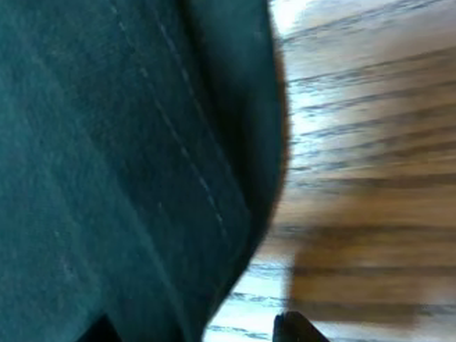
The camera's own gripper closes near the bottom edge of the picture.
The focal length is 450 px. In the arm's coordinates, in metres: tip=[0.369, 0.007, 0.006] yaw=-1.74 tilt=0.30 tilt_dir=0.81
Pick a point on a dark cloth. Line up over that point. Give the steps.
Dark cloth: pixel (21, 143)
Spot straight below the gripper: (211, 310)
Gap right in the picture ≈ -0.048 m
Gap up in the picture ≈ 0.035 m
Picture right, in the arm's axes = (cos(yaw), sin(yaw)) = (cos(-1.74), sin(-1.74)) = (-0.168, -0.986)
Picture up, in the arm's axes = (-sin(yaw), cos(yaw)) = (0.986, -0.168)
Move = gap right * picture right + gap up * picture up = -0.048 * (-0.168, -0.986) + 0.035 * (0.986, -0.168) = (0.043, 0.041) m
Target = tip + move = (0.369, 0.007) + (0.043, 0.041) = (0.412, 0.048) m
Distance to move = sqrt(0.043^2 + 0.041^2) = 0.059 m
Lined up already (within 0.02 m)? 0.059 >= 0.02, so no
